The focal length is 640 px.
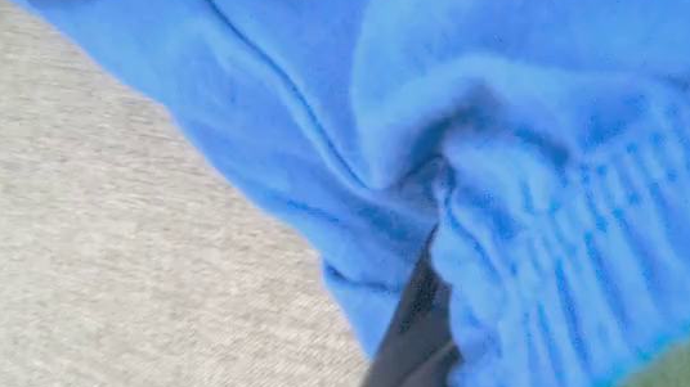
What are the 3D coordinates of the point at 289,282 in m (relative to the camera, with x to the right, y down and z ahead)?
(-0.011, 0.018, 0.132)

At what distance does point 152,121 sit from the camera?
0.163 metres

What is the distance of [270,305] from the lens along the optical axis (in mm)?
134

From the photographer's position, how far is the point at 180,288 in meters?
0.151

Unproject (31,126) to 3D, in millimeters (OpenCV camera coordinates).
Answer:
(-83, -18, 194)

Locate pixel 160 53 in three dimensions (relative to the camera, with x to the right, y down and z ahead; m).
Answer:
(-0.038, -0.030, 0.146)

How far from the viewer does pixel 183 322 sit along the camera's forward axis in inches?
5.88

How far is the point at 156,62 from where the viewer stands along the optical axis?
0.485 feet

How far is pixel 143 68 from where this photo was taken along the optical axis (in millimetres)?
152

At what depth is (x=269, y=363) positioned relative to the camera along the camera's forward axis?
133 millimetres

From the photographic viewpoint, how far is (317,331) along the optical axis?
0.413 feet

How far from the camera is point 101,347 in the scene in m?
0.166

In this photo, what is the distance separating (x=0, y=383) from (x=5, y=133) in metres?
0.069
